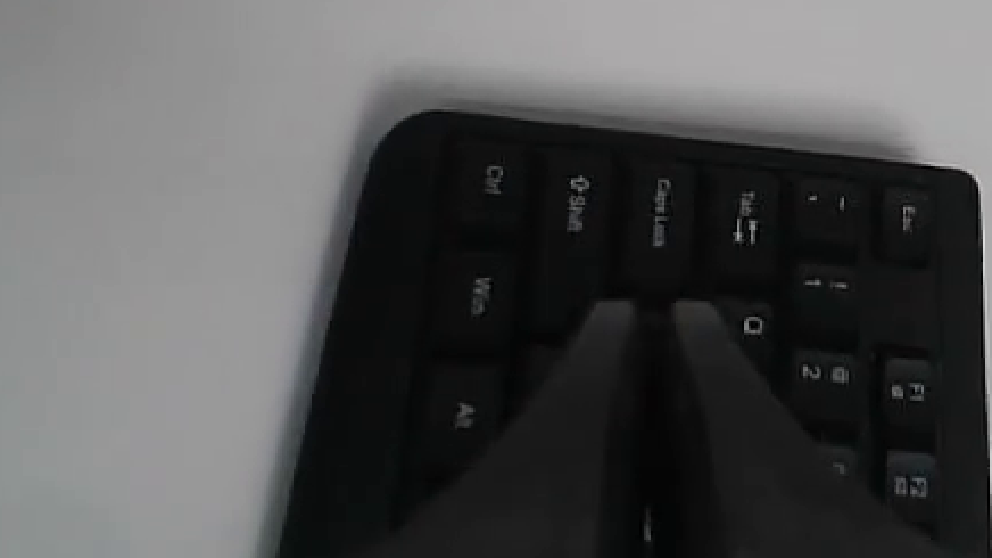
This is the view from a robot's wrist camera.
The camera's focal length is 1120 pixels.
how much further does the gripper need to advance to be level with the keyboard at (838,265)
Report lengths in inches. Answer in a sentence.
The approach depth from the fingertips to the keyboard at (838,265) is about 4.8 in.
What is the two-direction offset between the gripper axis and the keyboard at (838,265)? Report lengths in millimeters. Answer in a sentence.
Aligning the claw with the keyboard at (838,265) in the end effector's frame takes 45 mm to the right and 43 mm down.
